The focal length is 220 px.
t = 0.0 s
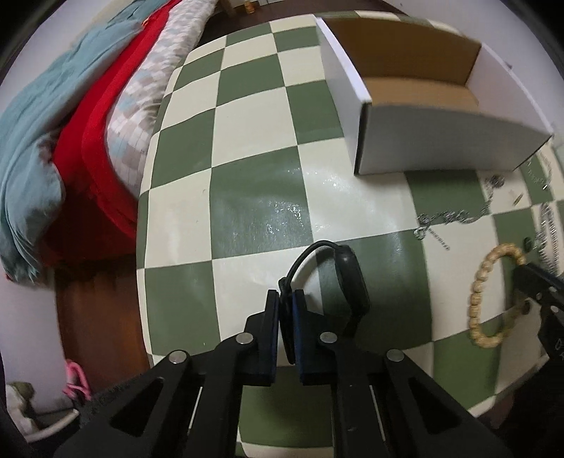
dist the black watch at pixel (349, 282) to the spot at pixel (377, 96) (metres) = 0.156
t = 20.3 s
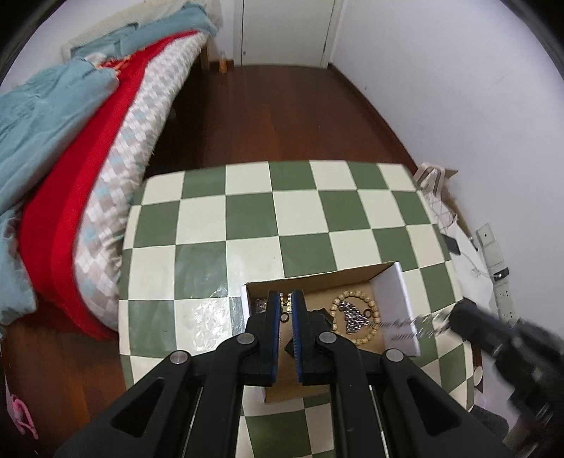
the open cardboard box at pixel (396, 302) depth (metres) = 0.218
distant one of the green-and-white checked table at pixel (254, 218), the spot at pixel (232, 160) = spot at pixel (232, 160)
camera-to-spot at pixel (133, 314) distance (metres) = 0.222
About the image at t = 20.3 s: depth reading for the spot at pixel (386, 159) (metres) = 1.058
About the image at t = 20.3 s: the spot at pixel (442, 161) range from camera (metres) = 0.758
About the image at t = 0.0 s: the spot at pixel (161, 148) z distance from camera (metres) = 0.186
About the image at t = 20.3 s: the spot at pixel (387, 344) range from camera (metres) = 0.233
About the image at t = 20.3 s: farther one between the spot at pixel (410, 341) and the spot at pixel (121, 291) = spot at pixel (121, 291)
